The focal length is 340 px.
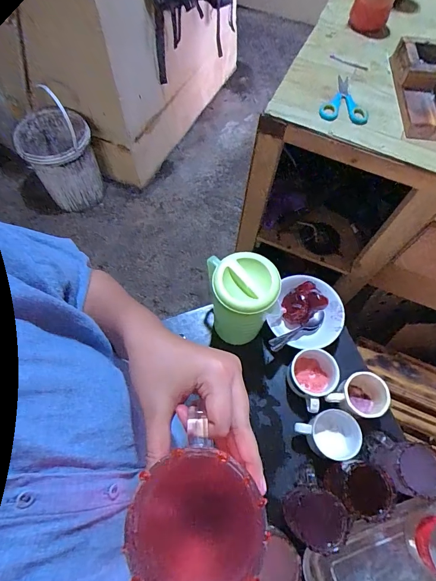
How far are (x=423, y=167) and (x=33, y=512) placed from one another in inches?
25.27

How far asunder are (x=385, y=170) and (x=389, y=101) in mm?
129

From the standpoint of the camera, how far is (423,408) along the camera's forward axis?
30.97 inches

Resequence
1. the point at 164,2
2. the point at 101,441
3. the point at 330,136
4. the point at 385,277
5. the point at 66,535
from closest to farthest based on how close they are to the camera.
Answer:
the point at 66,535 < the point at 101,441 < the point at 330,136 < the point at 385,277 < the point at 164,2

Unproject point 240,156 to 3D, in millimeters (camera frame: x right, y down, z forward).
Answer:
(123, -740, 1884)

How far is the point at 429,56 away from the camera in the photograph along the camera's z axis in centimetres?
58.3

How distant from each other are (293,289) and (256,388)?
21.5cm

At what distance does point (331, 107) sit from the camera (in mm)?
571

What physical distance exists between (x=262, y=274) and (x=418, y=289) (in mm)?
446

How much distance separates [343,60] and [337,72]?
0.149 feet

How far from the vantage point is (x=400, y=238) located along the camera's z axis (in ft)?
2.17

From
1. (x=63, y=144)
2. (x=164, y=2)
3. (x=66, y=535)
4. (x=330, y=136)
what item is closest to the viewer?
(x=66, y=535)

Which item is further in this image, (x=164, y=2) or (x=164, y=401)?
(x=164, y=2)

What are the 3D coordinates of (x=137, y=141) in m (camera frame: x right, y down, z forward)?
(-0.400, -0.742, 1.694)

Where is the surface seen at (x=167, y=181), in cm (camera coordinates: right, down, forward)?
(-28.2, -60.5, 189.4)

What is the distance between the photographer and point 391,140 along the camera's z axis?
0.55 m

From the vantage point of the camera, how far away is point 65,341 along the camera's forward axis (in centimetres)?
29.1

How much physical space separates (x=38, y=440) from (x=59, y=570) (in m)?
0.08

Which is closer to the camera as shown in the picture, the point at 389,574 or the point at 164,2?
the point at 389,574

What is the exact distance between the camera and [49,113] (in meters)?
1.63

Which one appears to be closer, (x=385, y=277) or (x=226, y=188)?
(x=385, y=277)

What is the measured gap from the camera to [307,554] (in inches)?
21.14

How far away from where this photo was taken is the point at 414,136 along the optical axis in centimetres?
55.0
